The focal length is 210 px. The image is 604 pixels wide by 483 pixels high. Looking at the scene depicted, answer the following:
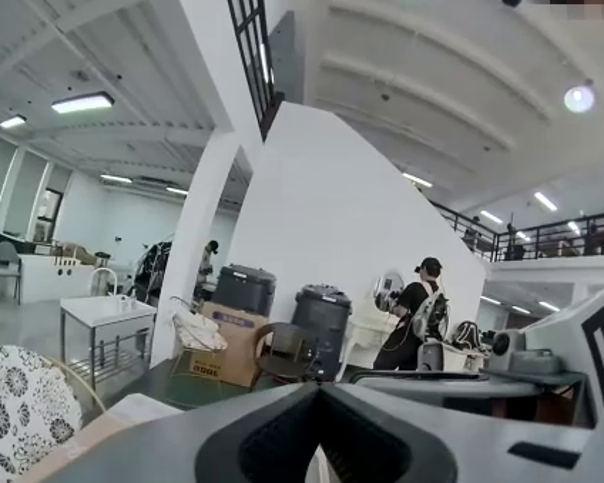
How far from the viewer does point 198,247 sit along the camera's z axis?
189.3 cm

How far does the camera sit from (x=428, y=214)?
9.455 ft

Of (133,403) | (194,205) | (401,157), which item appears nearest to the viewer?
(133,403)

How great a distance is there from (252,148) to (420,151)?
5.720 m

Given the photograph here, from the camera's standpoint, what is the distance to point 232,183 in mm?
4076

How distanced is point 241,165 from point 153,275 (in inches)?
66.00

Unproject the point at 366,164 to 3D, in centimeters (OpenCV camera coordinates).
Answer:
(88.8, -109.4, 292.8)

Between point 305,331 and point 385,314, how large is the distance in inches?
49.24

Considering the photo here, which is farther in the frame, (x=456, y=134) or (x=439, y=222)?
(x=456, y=134)

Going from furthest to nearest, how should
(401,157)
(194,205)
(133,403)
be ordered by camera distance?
1. (401,157)
2. (194,205)
3. (133,403)

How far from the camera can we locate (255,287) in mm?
1915

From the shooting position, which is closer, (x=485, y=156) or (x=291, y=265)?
(x=291, y=265)

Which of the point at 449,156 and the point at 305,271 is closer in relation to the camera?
the point at 305,271

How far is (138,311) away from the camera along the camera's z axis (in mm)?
1453

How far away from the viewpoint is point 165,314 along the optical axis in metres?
1.204

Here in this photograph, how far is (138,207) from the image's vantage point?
527.6 cm

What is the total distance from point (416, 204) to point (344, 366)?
241.7 centimetres

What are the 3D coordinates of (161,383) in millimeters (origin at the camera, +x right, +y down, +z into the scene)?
(-1111, 1052, 1270)

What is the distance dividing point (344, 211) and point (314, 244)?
1.927 ft

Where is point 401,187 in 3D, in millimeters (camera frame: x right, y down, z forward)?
(1389, -803, 2912)

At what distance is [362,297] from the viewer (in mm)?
2618

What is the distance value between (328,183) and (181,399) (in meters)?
2.795

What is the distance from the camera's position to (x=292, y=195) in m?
2.786
